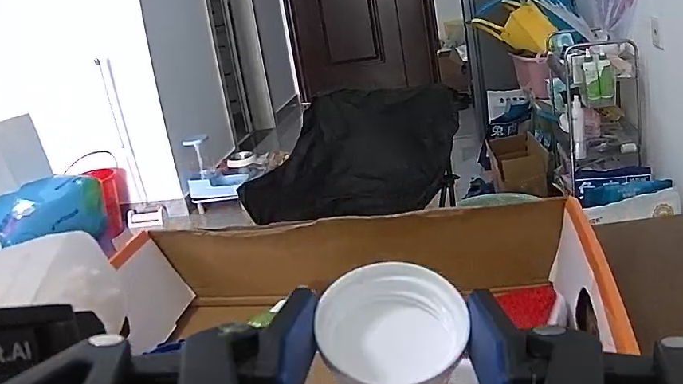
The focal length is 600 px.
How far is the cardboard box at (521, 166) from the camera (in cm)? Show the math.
Physical span ~ 21.2 cm
Endpoints: (491, 171), (548, 163)
Span in pixels = sqrt((548 - 491)**2 + (171 - 163)**2) = 58 px
Distance = focal length * physical span / span in pixels = 600 * 21.2 / 58 = 219.3 cm
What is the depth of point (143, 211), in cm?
277.6
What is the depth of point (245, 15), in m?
3.874
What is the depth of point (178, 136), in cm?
278.5
